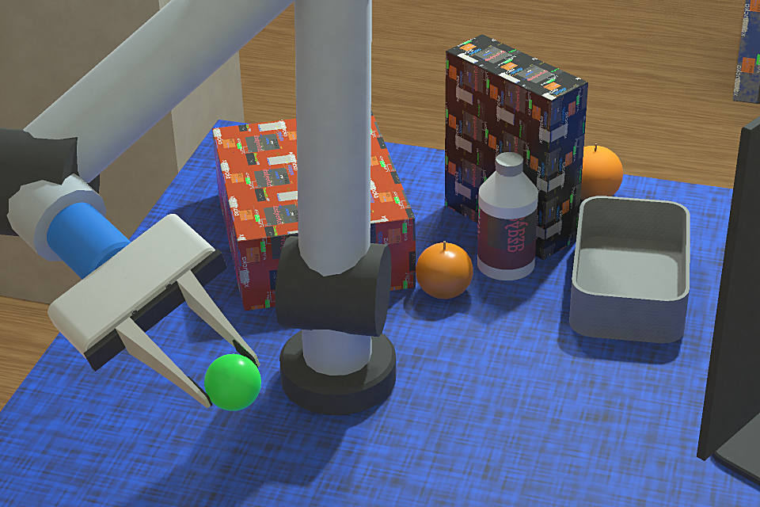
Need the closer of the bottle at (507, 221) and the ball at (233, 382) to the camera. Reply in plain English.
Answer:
The ball is the nearer one.
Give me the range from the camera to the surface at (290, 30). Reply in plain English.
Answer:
Depth: 429 centimetres.
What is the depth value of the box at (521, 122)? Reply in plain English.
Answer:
About 168 centimetres from the camera.
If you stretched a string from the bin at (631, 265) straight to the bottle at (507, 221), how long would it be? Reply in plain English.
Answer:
Close to 17 centimetres.
